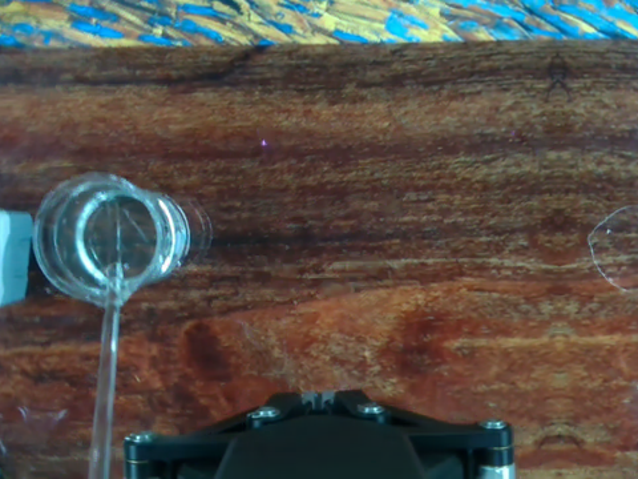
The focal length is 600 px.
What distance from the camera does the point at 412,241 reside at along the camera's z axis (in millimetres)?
489

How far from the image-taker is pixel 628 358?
1.624ft

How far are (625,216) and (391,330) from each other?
0.213m

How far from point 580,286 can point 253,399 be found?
283 millimetres

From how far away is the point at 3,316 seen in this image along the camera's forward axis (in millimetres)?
481

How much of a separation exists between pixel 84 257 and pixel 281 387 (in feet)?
0.602

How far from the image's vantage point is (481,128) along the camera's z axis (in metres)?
0.487

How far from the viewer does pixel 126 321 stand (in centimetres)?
48.4

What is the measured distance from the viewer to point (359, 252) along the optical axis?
0.488m

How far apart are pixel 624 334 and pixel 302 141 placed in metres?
0.308

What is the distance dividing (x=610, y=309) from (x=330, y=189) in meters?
0.251

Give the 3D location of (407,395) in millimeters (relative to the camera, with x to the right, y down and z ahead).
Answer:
(73, 129, 492)

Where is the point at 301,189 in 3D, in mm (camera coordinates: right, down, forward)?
(-14, -40, 485)

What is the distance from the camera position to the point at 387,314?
0.490m

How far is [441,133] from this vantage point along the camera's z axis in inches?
19.17

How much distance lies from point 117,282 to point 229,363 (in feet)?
0.439

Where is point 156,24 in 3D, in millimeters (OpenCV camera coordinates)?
(-128, -169, 479)

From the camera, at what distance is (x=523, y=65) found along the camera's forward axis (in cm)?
48.7
